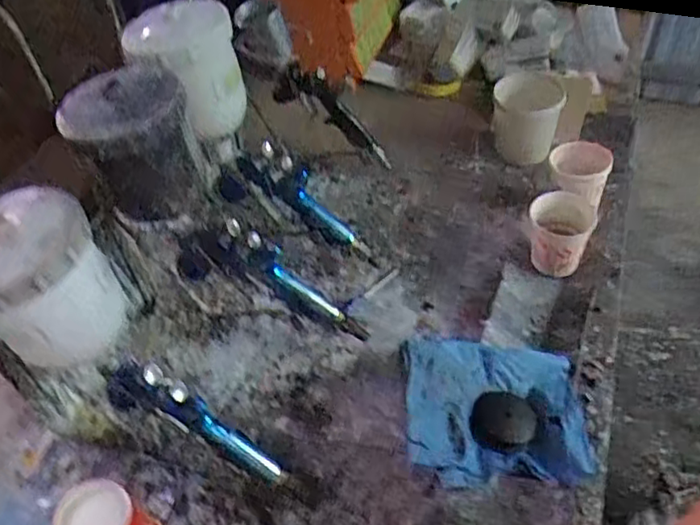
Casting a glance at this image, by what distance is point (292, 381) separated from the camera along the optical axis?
26.56 inches

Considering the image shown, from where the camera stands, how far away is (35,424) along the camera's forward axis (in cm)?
65.7

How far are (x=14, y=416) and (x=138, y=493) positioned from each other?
169 millimetres

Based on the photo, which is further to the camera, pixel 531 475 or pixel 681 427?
pixel 681 427

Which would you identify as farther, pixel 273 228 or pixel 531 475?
pixel 273 228

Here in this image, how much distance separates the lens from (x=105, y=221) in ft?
2.096

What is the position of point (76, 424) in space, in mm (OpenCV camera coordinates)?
(-272, 161, 639)

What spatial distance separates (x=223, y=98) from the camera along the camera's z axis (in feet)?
1.965

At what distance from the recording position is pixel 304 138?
844 millimetres

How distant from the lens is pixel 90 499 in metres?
0.445

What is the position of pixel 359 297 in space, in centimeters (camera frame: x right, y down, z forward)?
(1.1, 4.0, 73.0)

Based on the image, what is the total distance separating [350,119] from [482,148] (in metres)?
0.374

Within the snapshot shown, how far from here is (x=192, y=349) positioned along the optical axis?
688 mm

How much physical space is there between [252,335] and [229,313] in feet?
0.121

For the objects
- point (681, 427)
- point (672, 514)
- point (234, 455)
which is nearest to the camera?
point (234, 455)

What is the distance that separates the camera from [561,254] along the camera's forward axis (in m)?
0.701

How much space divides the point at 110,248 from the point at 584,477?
504mm

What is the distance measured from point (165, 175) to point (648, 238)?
1.745 ft

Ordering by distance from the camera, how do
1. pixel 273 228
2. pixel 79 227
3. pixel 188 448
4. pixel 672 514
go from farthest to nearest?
pixel 672 514
pixel 273 228
pixel 188 448
pixel 79 227

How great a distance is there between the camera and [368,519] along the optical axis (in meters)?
0.562

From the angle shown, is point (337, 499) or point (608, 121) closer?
point (337, 499)

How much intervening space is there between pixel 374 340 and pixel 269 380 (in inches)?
4.71

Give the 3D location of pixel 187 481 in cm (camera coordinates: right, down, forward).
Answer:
(-15.3, 20.7, 60.7)
